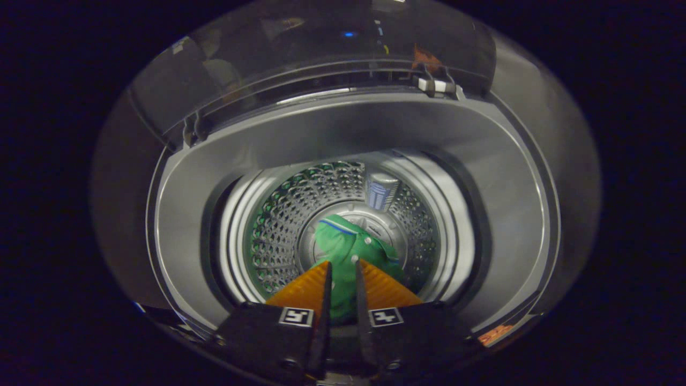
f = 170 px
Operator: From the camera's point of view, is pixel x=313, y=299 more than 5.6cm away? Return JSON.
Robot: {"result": true}
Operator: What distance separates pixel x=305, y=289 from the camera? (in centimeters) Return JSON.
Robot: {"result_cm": 9}
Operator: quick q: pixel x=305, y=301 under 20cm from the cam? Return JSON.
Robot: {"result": true}
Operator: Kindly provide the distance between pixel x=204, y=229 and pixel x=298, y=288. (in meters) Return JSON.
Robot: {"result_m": 0.15}
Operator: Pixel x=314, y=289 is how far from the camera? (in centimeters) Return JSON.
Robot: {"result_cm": 9}
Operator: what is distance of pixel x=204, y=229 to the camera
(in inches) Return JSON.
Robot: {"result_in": 6}
